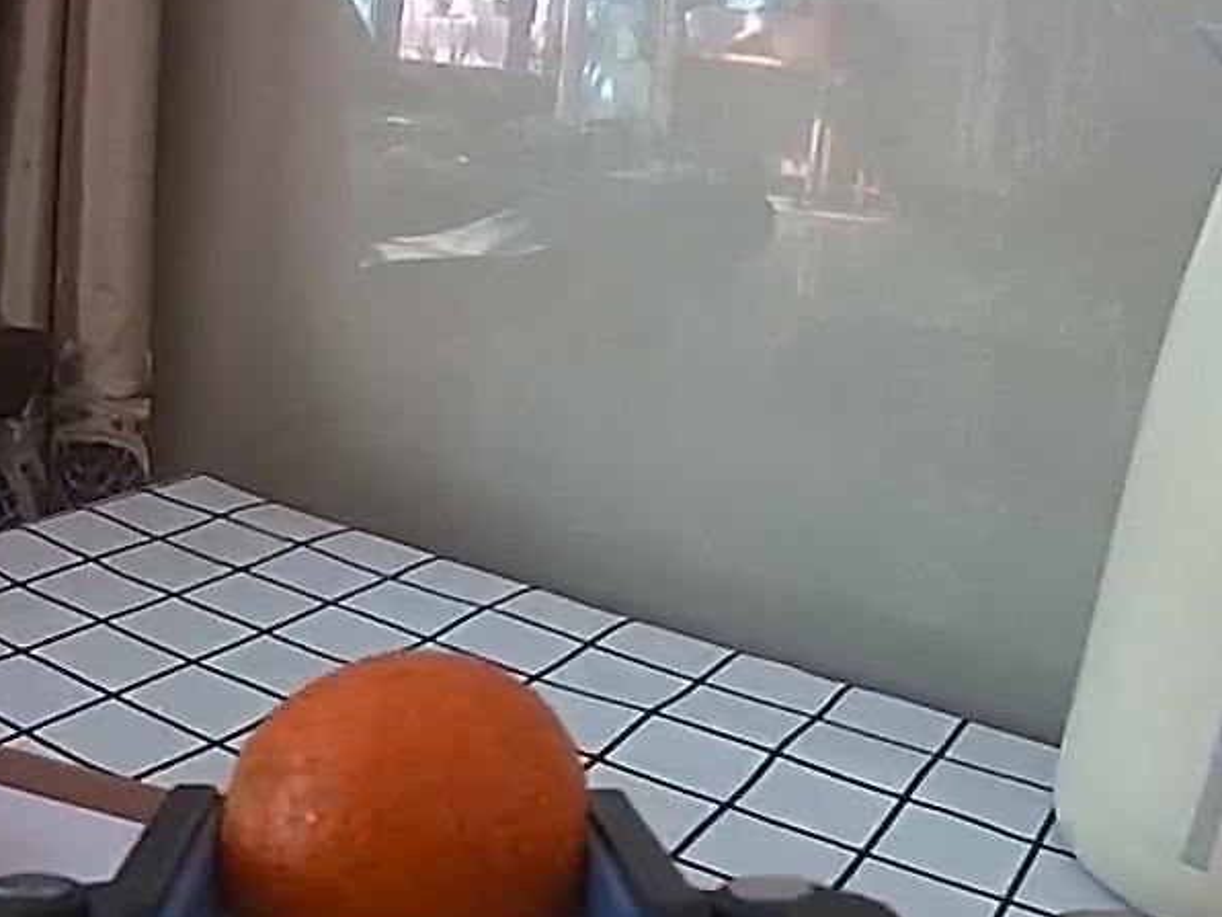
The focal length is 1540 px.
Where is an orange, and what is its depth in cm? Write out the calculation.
Pixel: (409, 805)
Edge pixels: (220, 838), (583, 838)
Span in pixels = 583 − 220 = 363 px
Physical span ≈ 3.1 cm
Distance = focal length × physical span / span in pixels = 1540 × 3.1 / 363 = 13.2 cm
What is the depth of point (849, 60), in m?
0.556
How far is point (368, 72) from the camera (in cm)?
68.9
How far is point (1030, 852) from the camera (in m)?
0.443
